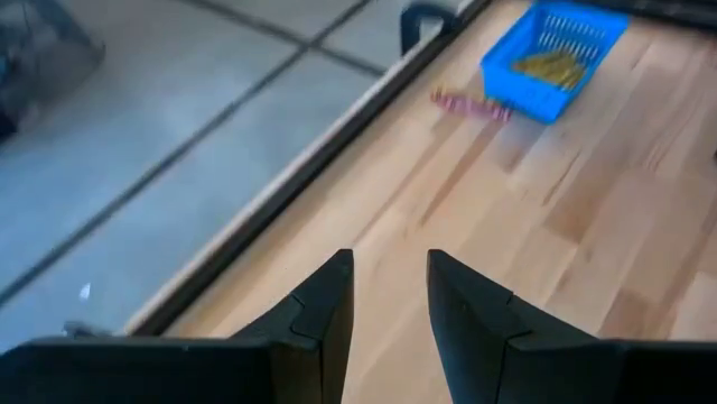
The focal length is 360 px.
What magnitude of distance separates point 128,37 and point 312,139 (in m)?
1.85

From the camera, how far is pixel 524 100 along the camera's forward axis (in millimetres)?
427

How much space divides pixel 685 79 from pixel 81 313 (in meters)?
1.85

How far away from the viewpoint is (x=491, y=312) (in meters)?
0.07

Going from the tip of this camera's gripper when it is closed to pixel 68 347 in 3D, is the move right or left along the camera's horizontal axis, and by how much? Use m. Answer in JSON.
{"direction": "left", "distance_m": 0.038}

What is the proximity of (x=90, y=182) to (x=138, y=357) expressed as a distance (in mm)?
2206

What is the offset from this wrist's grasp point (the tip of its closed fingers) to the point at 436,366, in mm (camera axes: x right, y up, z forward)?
(55, -119, 201)

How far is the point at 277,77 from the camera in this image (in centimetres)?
200.8

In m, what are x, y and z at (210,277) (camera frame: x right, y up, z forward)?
(-0.159, -0.077, 0.382)

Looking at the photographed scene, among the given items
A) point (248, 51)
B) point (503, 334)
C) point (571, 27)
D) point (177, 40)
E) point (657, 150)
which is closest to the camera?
point (503, 334)

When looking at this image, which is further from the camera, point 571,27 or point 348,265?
point 571,27

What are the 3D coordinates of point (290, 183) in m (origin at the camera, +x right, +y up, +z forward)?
(-0.082, 0.025, 0.426)

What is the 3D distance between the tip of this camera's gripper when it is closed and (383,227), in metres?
0.28

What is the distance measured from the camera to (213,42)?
7.619ft

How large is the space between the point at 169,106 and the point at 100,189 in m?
0.58

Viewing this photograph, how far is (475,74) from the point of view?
1.640ft

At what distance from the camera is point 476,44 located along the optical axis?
0.53 meters

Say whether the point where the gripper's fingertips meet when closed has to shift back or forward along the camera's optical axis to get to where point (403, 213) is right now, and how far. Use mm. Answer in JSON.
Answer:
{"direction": "forward", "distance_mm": 289}

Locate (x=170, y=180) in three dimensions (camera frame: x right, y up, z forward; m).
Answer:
(-0.901, 0.118, 1.710)

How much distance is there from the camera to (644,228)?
0.35 metres

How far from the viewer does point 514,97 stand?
17.04 inches

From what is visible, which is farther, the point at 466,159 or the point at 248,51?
the point at 248,51

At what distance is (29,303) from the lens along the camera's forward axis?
145.5 cm

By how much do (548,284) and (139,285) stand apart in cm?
153.0

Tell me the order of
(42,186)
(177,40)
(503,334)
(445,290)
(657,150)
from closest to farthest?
(503,334) → (445,290) → (657,150) → (42,186) → (177,40)

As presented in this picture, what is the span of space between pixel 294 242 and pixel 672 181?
1.314 feet

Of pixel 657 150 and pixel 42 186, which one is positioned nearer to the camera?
pixel 657 150
